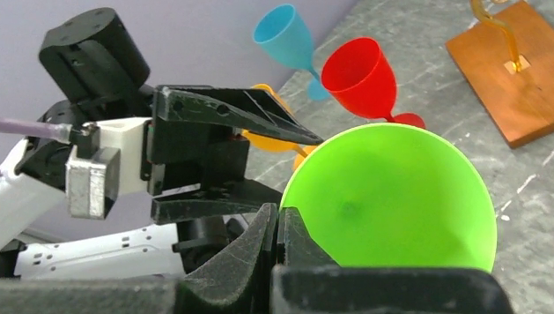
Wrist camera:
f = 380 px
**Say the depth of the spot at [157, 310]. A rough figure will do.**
about 3 cm

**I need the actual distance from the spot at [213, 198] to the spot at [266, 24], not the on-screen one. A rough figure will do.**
about 43 cm

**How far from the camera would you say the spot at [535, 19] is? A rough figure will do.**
about 51 cm

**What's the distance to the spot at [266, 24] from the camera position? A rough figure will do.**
about 65 cm

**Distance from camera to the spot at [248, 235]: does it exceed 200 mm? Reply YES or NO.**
NO

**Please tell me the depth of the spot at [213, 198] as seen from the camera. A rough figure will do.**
about 31 cm

